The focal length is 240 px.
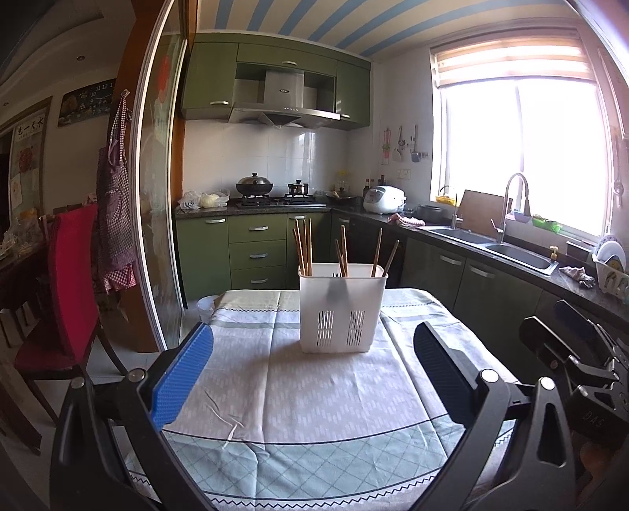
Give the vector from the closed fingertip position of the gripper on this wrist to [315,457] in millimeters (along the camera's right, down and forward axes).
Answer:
(3, 208, 90)

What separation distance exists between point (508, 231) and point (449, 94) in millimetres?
1212

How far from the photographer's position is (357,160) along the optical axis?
2371 mm

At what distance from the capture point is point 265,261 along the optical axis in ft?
6.36

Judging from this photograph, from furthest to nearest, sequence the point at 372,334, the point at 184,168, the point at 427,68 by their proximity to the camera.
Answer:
the point at 184,168, the point at 427,68, the point at 372,334

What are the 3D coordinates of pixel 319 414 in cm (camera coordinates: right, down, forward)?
(0.9, 22.1, 29.0)

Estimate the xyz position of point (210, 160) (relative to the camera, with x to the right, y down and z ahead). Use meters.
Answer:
(-0.952, -0.901, 1.982)

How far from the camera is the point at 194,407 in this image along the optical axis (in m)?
0.27

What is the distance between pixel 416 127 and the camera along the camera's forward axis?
5.528 ft

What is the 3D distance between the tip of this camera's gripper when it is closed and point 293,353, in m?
0.32

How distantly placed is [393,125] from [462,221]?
3.752 ft

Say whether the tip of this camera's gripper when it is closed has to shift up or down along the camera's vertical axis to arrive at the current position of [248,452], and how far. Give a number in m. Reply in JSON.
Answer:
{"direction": "down", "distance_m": 0.205}

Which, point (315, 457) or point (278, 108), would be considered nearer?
point (315, 457)

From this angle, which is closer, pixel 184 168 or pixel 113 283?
pixel 113 283

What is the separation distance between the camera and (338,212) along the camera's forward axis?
192.9 centimetres

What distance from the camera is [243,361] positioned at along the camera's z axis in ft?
1.27

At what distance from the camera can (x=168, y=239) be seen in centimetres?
141.2

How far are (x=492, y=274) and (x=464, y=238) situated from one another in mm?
504

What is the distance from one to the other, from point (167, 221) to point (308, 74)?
5.786 ft

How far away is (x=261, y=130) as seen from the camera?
6.845 ft

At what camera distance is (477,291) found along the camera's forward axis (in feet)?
2.87

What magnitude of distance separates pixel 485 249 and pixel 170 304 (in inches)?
68.45

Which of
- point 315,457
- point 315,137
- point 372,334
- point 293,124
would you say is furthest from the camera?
point 315,137

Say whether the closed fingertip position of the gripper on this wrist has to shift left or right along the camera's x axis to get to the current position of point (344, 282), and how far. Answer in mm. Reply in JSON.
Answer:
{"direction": "right", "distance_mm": 51}

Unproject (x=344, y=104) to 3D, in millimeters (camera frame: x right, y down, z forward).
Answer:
(301, -1440, 1939)

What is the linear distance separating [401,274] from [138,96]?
154.8cm

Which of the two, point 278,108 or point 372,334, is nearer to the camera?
point 372,334
